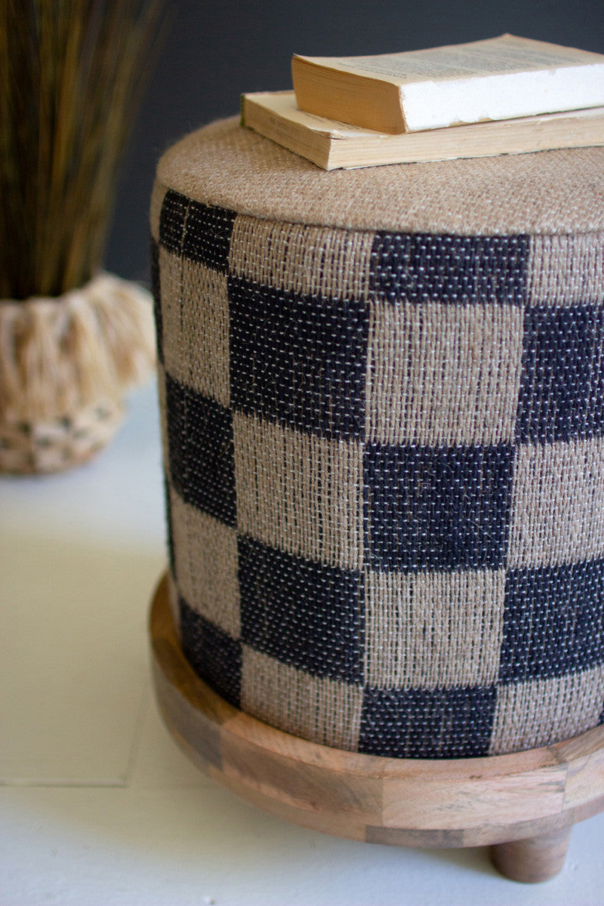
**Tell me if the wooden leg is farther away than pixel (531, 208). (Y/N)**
Y

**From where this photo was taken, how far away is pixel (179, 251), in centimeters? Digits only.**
83.6

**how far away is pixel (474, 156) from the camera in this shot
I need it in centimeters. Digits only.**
84.5

